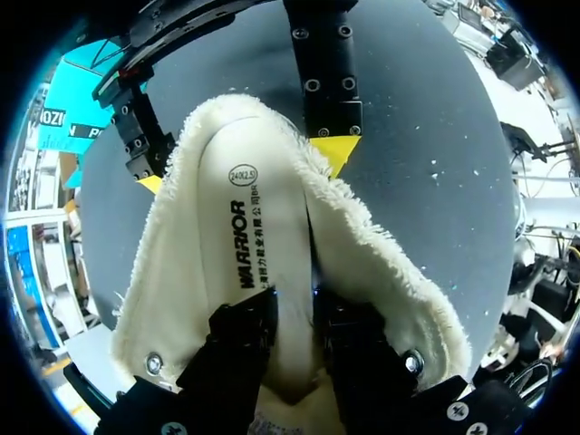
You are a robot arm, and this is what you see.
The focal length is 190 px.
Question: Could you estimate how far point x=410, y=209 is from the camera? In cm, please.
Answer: 10.4 cm, roughly.

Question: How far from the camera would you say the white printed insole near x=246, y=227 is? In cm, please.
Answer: Maybe 9.8 cm.

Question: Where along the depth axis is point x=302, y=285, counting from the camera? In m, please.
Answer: Roughly 0.098 m from the viewpoint.

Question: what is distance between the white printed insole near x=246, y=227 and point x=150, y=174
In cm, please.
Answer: Approximately 5.9 cm.

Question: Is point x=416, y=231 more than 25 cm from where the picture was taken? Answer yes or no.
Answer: no

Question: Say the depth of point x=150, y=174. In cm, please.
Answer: Its depth is about 7.4 cm.

